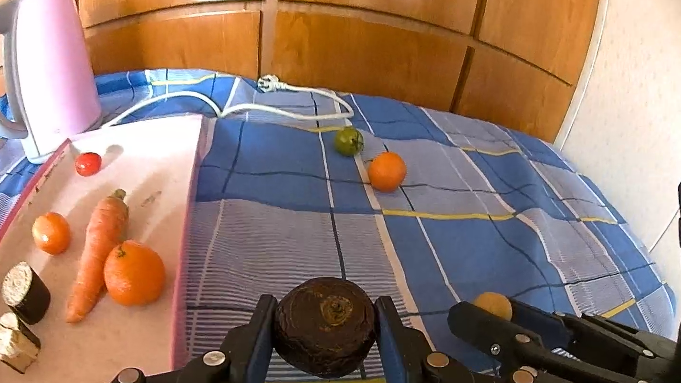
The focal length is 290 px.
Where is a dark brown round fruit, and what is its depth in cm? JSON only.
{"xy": [326, 326], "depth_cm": 10.3}
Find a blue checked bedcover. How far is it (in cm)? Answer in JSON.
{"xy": [445, 237], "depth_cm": 24.4}
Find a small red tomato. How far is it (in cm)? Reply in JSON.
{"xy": [88, 162], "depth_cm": 22.6}
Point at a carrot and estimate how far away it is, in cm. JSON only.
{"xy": [99, 252], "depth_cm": 14.9}
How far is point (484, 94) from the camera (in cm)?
51.8
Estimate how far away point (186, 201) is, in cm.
18.2
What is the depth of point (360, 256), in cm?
21.4
